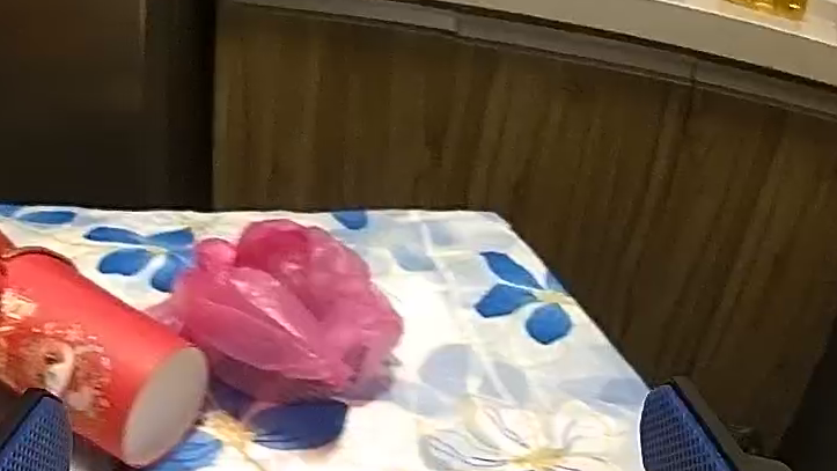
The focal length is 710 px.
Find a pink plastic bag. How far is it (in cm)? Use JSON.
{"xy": [289, 316], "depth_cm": 26.1}
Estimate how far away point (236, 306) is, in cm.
26.3
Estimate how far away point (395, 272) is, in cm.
44.9
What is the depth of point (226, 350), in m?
0.265
